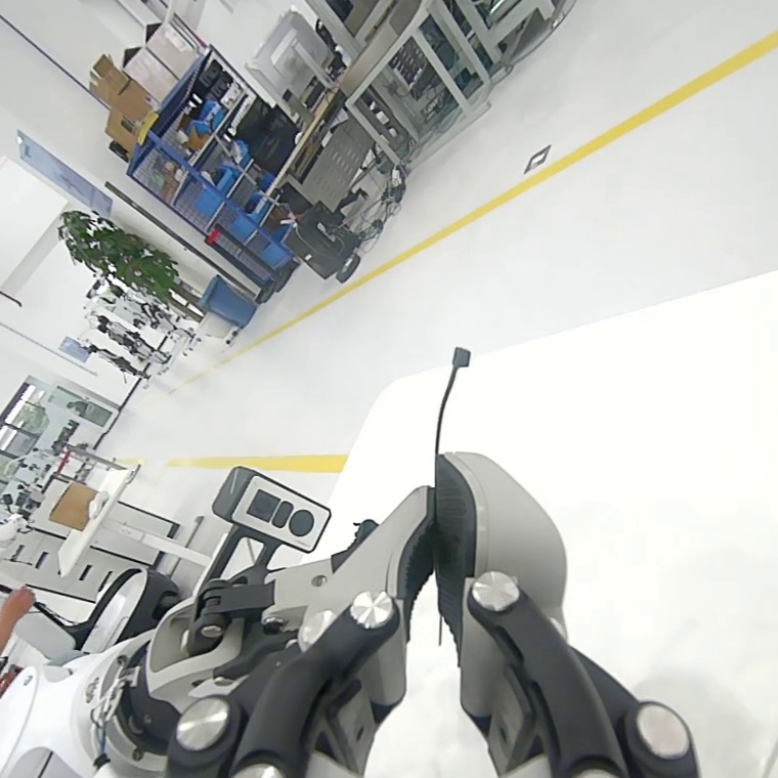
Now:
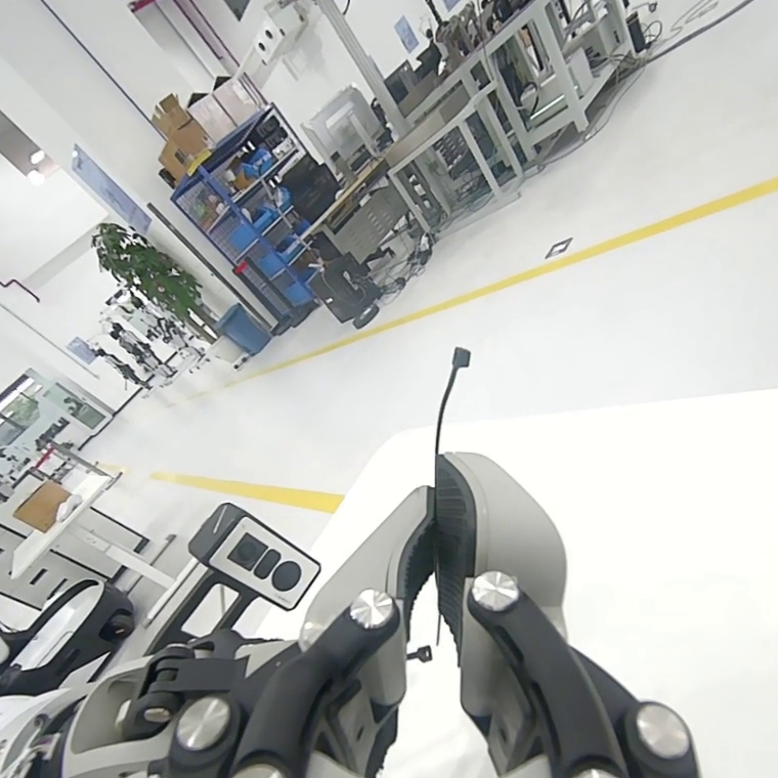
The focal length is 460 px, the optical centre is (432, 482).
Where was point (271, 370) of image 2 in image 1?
[263, 340]
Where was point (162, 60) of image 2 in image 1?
[85, 16]
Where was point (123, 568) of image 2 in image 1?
[161, 553]
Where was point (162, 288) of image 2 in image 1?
[138, 271]
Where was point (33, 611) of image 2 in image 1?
[88, 604]
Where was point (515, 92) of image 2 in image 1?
out of view
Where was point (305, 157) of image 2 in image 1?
[256, 101]
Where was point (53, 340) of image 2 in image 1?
[45, 343]
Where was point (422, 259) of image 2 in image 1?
[396, 196]
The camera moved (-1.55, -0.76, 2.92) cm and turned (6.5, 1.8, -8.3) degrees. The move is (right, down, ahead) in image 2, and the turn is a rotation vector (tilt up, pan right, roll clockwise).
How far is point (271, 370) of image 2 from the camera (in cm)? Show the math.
Match in image 1: (263, 340)
Lens distortion: small
With the camera's turn undone = (263, 340) rotated by (-6.5, -1.8, 8.3) degrees = (270, 371)
Parallax in x = 270 - 271 = -1 px, too small to triangulate
Depth by eye ≈ 444.6 cm
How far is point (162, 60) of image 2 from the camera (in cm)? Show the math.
Match in image 1: (85, 16)
Lens distortion: small
With the camera's turn undone = (85, 16) rotated by (-6.5, -1.8, 8.3) degrees = (162, 63)
Parallax in y = 63 - 60 = 3 px, too small to triangulate
Depth by eye ≈ 418.3 cm
